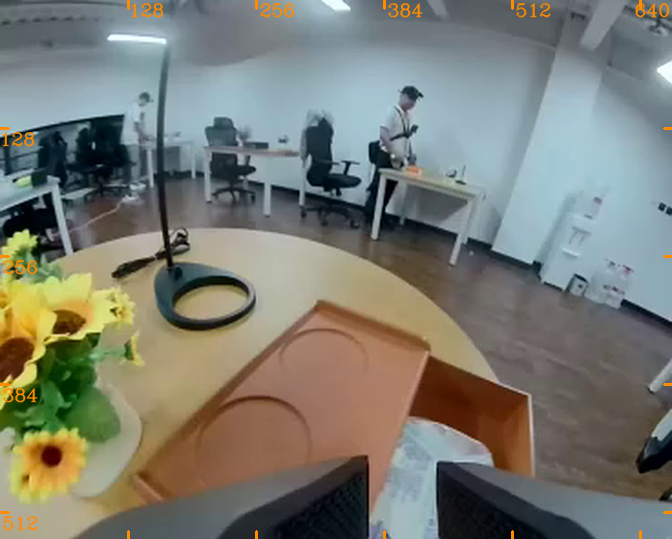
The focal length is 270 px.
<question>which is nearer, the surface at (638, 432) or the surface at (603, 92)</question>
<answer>Weighing the surface at (638, 432) against the surface at (603, 92) for camera distance, the nearer is the surface at (638, 432).</answer>
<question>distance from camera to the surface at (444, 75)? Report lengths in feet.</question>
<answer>The z-distance from the camera to the surface at (444, 75) is 9.9 ft.</answer>
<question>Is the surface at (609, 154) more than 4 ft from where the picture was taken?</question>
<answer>Yes.</answer>
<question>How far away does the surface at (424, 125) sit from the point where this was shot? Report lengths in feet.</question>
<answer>The camera is separated from the surface at (424, 125) by 10.8 ft.</answer>
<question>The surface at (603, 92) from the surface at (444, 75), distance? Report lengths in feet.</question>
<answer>The surface at (444, 75) lies at a distance from the surface at (603, 92) of about 6.3 ft.</answer>
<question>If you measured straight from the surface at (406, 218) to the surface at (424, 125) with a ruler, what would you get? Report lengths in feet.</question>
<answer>Taking depth into account, the surface at (406, 218) and the surface at (424, 125) are 4.1 ft apart.</answer>
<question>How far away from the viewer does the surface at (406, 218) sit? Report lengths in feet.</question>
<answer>The depth at the surface at (406, 218) is 12.2 ft.</answer>
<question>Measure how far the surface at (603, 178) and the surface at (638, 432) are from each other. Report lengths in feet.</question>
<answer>The direct distance between the surface at (603, 178) and the surface at (638, 432) works out to 9.5 ft.</answer>
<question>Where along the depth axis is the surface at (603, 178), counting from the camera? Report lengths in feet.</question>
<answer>The estimated depth of the surface at (603, 178) from the camera is 7.5 ft.</answer>
